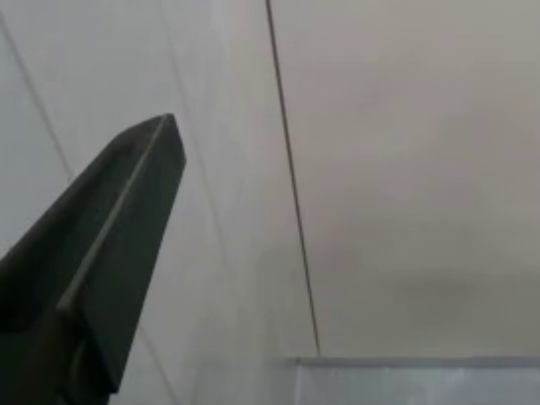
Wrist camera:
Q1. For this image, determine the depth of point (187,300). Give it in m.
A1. 0.383 meters

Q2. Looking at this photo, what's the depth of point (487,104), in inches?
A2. 17.3 inches

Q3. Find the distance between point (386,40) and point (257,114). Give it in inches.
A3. 4.4 inches

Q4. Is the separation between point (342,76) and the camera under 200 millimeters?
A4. no

